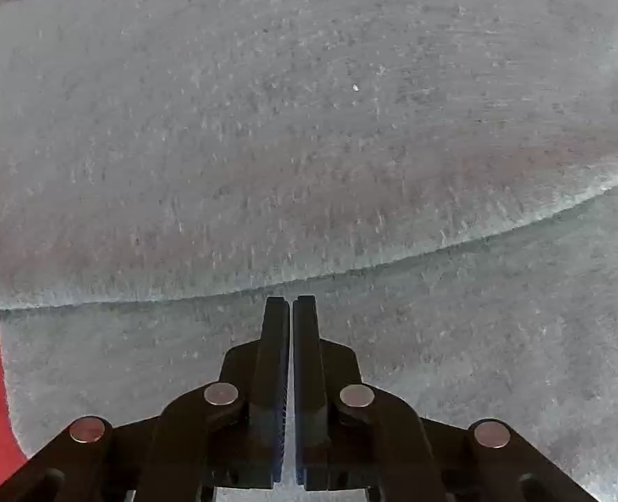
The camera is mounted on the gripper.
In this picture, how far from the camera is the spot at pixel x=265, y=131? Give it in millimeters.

146

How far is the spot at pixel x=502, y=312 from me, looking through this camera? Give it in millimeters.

140

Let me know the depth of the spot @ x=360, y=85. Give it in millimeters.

148

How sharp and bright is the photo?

The photo is a little soft and grainy, with fairly even, muted lighting.

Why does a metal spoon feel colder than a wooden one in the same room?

Metal conducts heat away from your hand faster than wood does.

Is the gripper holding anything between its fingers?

No, its fingers are nearly closed with nothing visible between them.

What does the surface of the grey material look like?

It looks soft and fuzzy, with a short, slightly streaky nap.

